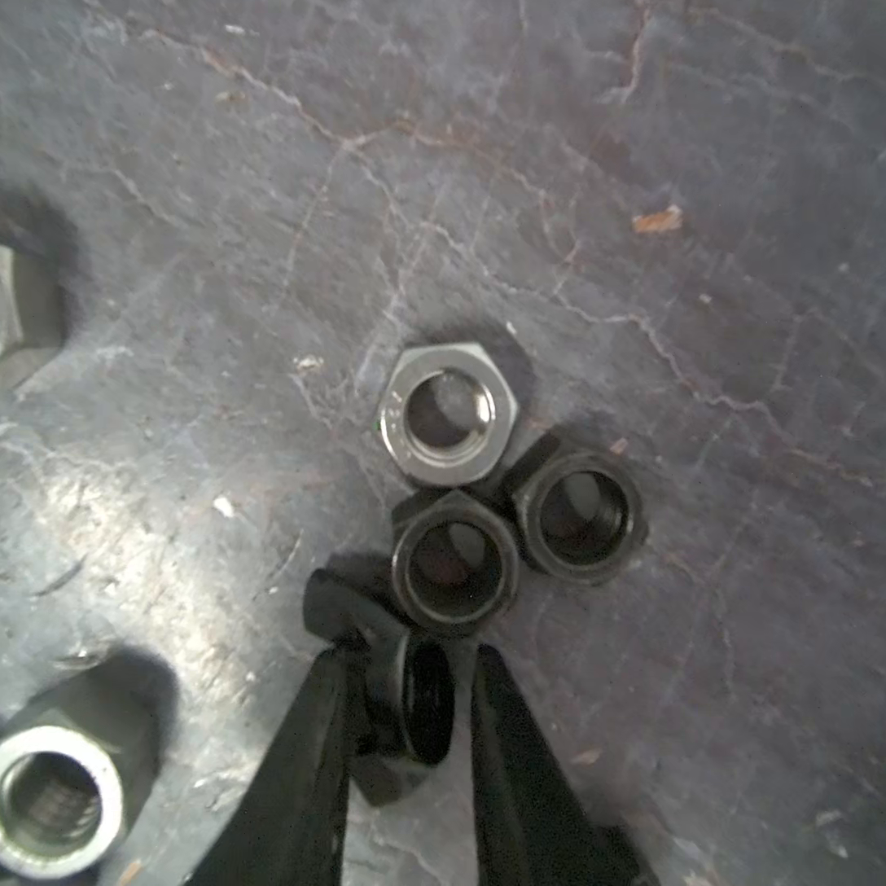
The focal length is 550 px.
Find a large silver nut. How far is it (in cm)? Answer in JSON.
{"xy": [68, 778], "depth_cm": 9.7}
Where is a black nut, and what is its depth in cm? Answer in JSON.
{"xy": [573, 490], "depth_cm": 9.6}
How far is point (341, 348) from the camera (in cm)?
9.6
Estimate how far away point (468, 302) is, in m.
0.096
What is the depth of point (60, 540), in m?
0.096
